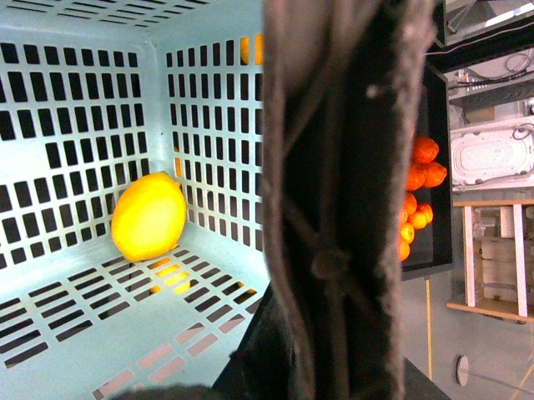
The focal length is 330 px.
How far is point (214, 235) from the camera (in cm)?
31.3
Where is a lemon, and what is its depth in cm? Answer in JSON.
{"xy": [148, 217], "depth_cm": 28.9}
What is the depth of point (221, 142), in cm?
27.8
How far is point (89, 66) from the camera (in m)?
0.26
